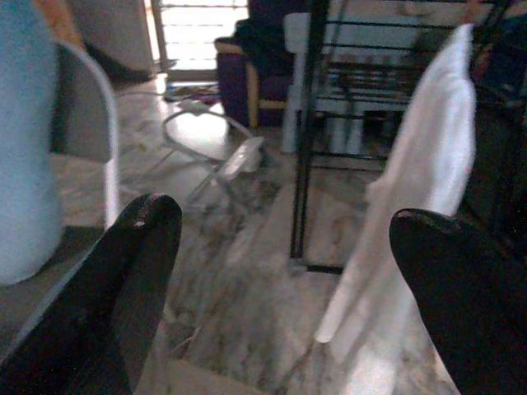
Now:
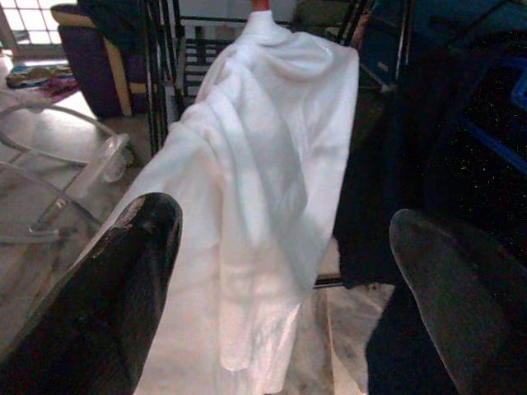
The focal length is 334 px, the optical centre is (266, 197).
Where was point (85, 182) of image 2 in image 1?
[230, 169]
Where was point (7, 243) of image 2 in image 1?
hidden
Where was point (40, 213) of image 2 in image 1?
[190, 193]
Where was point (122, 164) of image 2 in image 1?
[258, 160]
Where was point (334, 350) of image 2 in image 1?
hidden
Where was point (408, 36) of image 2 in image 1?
out of view
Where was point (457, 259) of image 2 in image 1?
on the gripper
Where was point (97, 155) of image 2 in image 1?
[238, 151]
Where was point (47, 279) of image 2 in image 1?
[197, 239]
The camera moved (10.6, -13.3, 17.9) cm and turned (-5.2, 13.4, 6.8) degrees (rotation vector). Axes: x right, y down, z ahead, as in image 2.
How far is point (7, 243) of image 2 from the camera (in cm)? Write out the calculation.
Same point in image 1: hidden, so can't triangulate
Depth ~ 96.5 cm
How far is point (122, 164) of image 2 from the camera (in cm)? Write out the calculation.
Same point in image 1: (258, 160)
Lens distortion: small
Without the rotation = (258, 160) rotated by (5.2, -13.4, -6.8) degrees = (171, 133)
Disparity in x = 171 - 122 = 49 px
Pixels from centre = 171 - 266 = -95 px
Depth = (focal length * move right - pixels from centre * move ahead) / disparity = (334 * 10.6 - (-95) * 17.9) / 49 = (3540.4 - (-1700.5)) / 49 = 5240.9 / 49 = 107.0 cm
